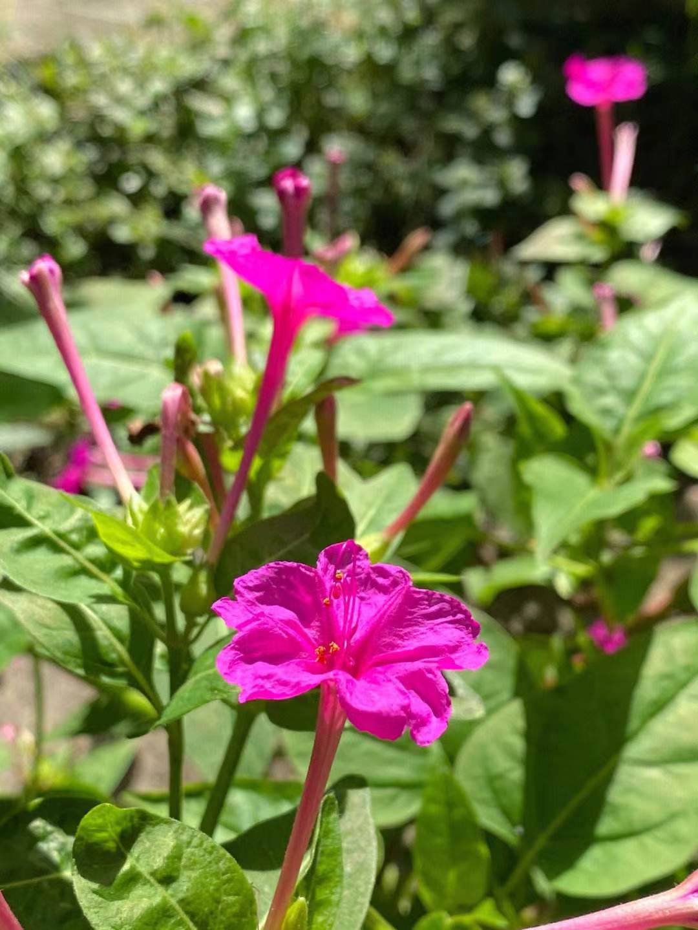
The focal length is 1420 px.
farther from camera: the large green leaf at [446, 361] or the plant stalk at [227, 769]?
the large green leaf
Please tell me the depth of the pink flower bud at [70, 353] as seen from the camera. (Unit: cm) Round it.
about 19 centimeters
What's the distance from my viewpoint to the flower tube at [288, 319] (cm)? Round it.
about 19 centimeters
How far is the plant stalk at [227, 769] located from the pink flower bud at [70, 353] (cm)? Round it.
about 6 centimeters
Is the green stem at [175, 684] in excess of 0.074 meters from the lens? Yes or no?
yes
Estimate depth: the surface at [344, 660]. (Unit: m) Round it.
about 0.16 meters
